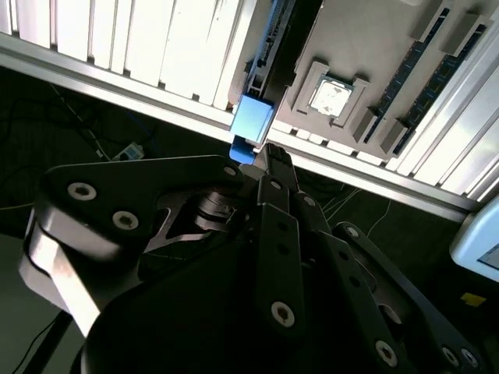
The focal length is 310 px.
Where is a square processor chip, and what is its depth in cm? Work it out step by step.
Pixel: (331, 93)
Opposite edges: (323, 113), (337, 81)
Apparent span = √((337 - 323)² + (113 - 81)²) = 35 px
True span ≈ 3.5 cm
Depth = focal length · true span / apparent span = 310 · 3.5 / 35 = 31.0 cm
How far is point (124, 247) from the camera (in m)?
0.068
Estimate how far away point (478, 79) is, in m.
0.318
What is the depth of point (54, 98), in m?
1.224
